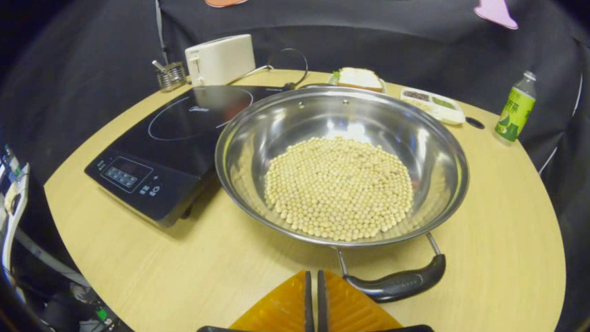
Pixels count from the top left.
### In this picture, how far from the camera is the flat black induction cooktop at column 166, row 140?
29.5 cm.

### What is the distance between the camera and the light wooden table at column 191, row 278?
18.0 cm.

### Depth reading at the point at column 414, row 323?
12.9 cm.

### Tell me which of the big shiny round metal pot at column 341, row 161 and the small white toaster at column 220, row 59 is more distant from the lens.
The small white toaster.

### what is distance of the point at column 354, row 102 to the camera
31.8 cm.

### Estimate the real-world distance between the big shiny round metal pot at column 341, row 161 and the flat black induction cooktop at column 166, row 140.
25.7 cm.

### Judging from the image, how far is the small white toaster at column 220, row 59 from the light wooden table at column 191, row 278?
56.7 cm.

